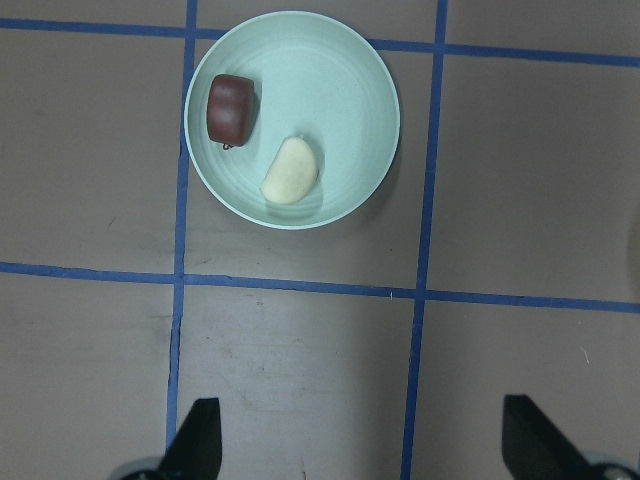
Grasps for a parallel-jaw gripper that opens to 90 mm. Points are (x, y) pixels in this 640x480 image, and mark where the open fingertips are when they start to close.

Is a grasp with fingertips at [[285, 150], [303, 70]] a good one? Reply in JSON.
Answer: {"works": false, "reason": "misses"}

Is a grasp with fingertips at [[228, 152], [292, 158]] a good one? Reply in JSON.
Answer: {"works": false, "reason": "finger_hits_object"}

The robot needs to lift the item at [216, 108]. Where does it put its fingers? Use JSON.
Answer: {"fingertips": [[203, 109], [264, 118]]}

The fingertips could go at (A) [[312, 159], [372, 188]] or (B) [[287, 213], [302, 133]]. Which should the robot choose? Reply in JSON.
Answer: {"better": "B", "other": "finger_hits_object"}

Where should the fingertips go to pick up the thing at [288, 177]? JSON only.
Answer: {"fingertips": [[265, 159], [323, 191]]}

